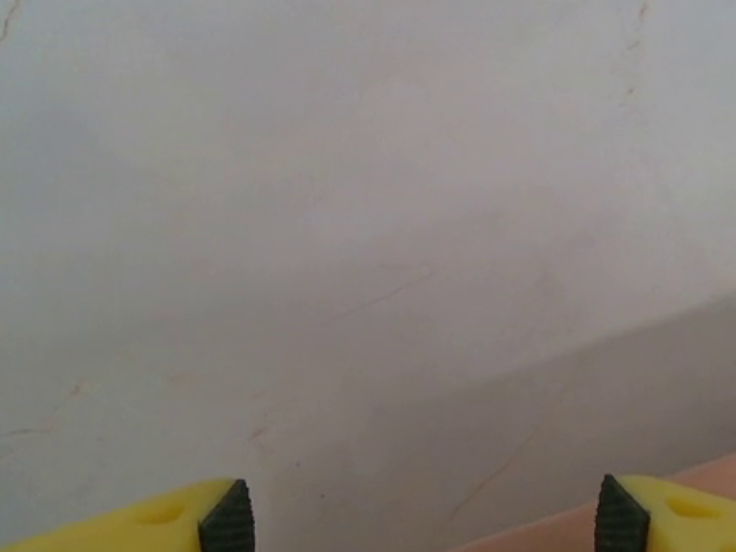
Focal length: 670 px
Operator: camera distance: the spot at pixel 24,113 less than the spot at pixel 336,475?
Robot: No
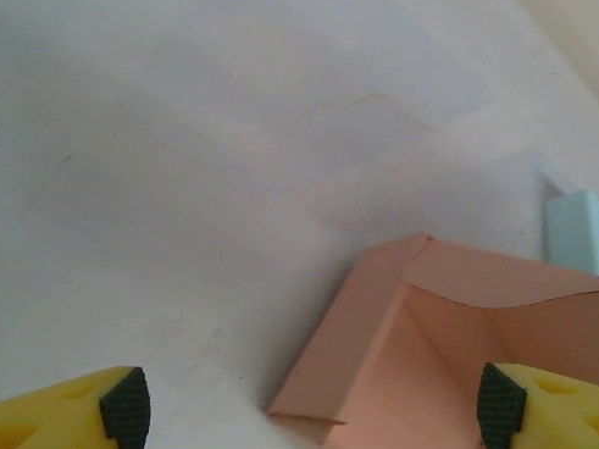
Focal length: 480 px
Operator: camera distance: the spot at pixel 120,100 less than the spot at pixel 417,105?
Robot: Yes
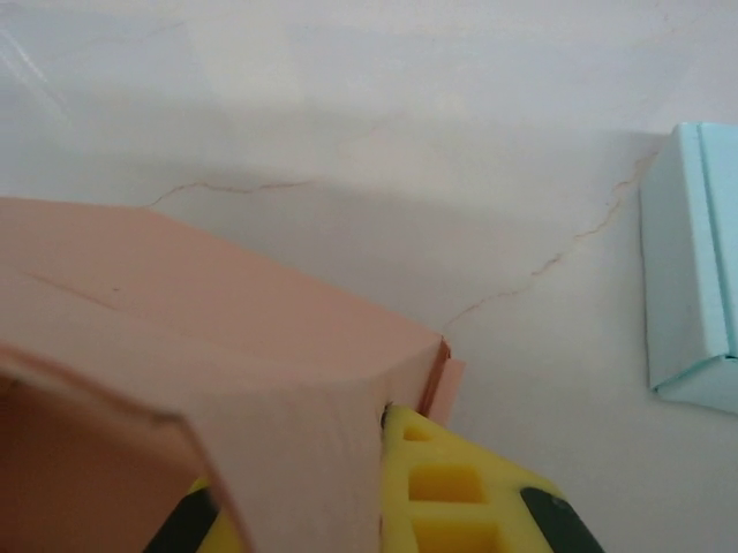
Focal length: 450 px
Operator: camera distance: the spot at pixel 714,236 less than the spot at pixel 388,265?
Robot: Yes
